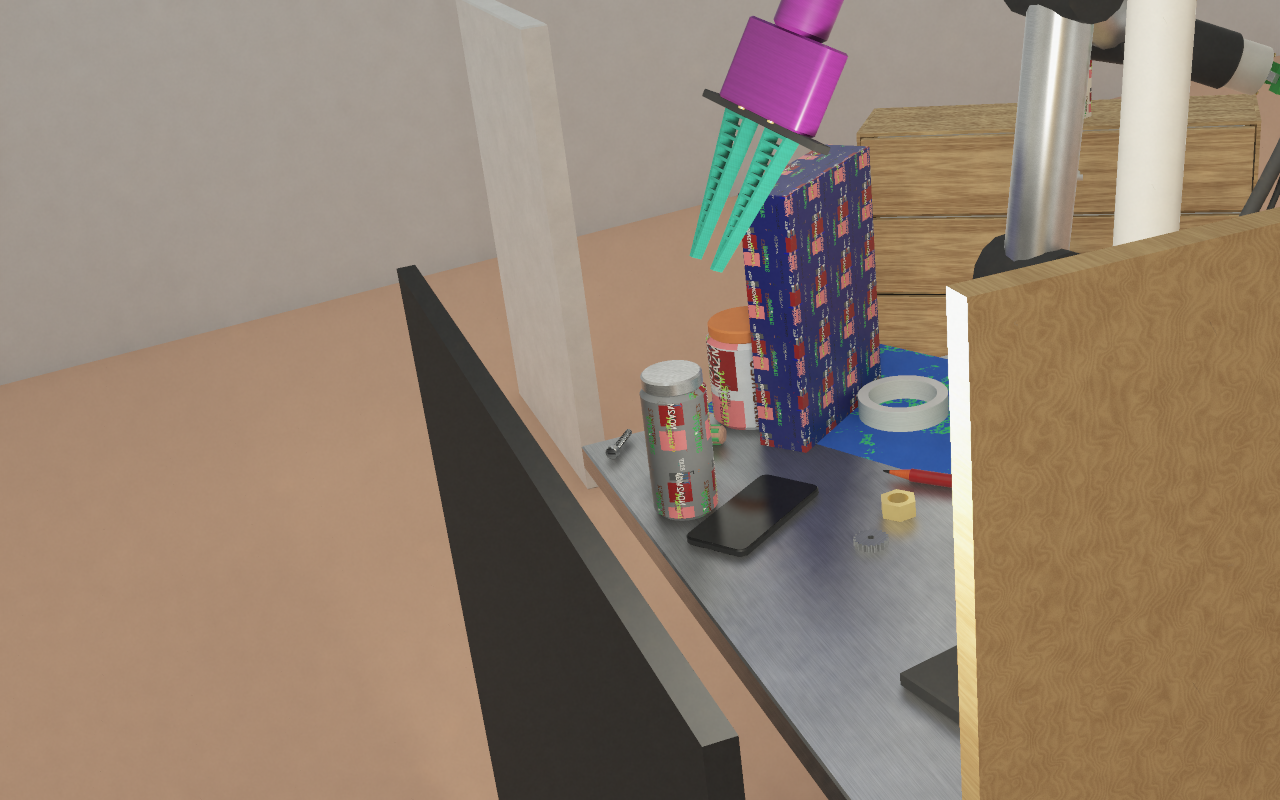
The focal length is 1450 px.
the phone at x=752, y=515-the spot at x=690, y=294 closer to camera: phone at x=752, y=515
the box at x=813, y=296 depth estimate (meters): 1.53
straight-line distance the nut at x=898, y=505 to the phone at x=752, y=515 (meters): 0.14
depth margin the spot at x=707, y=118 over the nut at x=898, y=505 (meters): 3.76
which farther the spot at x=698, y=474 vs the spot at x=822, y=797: spot at x=822, y=797
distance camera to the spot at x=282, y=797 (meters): 2.41
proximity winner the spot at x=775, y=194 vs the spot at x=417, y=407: spot at x=775, y=194
